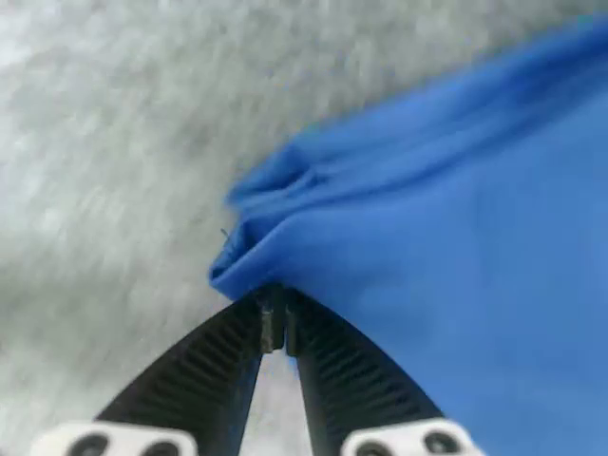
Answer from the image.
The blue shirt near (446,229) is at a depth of 13 cm.
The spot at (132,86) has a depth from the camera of 11 cm.
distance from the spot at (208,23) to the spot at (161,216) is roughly 6 cm
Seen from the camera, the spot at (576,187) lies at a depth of 12 cm.
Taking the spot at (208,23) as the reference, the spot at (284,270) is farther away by 3 cm.
